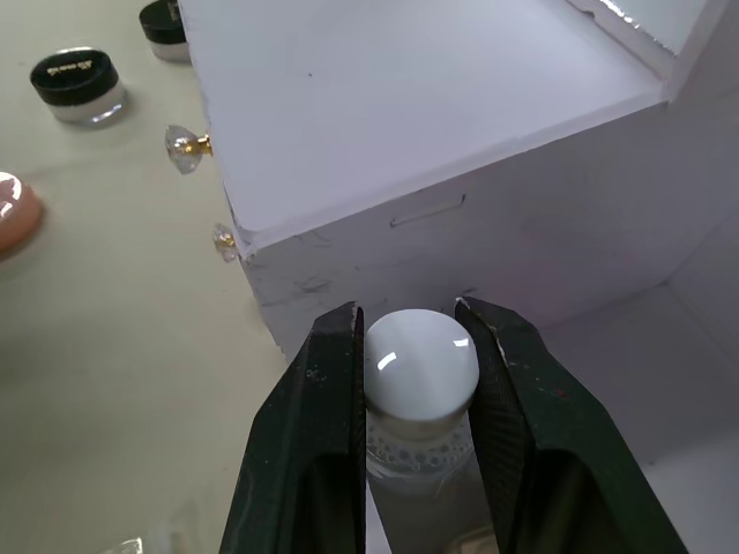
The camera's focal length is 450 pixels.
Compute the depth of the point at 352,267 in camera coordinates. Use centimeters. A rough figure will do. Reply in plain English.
The point at 352,267 sits 11 centimeters from the camera.
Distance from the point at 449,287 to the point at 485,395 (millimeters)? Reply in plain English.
A string stretched from the point at 485,395 to the point at 449,287 would measure 58 millimeters.
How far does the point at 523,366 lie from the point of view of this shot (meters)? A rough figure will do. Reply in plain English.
From the lens, the point at 523,366 is about 0.07 meters away.
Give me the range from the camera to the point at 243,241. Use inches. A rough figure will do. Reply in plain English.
Along the camera's viewing axis, the point at 243,241 is 4 inches out.
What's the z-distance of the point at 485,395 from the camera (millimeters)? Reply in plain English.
From where the picture was taken, the point at 485,395 is about 76 millimeters away.
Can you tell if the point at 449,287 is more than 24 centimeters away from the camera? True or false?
False.
